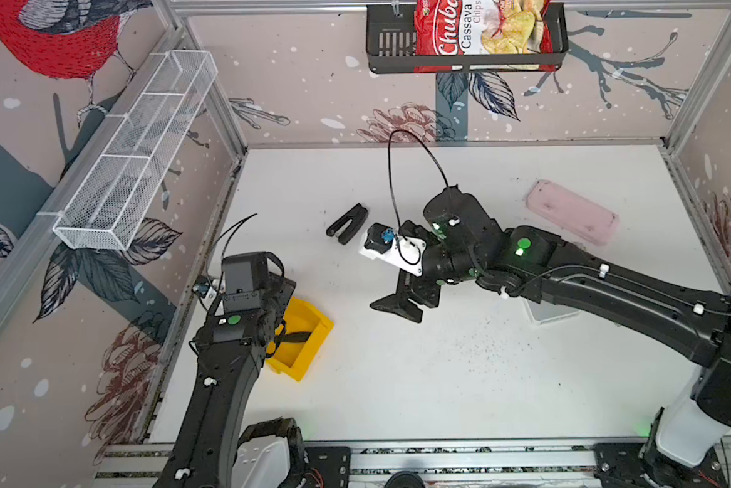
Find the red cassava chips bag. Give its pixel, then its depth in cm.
(454, 16), 89.1 cm
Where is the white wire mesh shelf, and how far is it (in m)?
(100, 209), 0.710 m
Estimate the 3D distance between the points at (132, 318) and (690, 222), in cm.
120.6
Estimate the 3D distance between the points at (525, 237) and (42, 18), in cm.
76.2
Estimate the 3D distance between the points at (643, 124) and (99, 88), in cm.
121.9
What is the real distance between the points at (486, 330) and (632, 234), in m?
0.42
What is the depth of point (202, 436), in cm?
45.4
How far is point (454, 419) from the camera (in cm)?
81.2
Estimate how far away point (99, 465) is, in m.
0.76
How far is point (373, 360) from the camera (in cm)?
86.2
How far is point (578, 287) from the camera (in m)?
0.50
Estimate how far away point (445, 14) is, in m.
0.89
